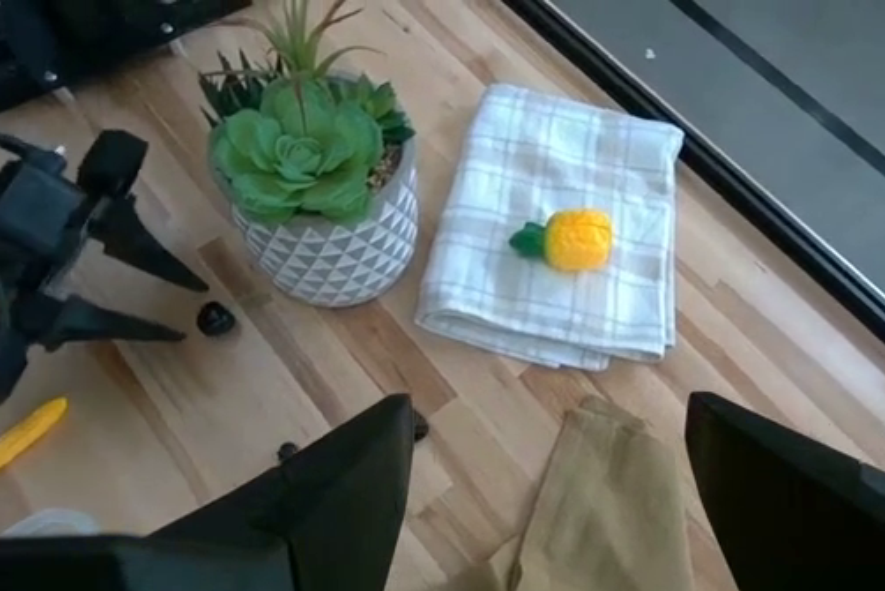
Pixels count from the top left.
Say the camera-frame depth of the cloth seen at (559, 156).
About 51.7cm
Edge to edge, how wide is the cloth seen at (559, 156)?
About 20.0cm
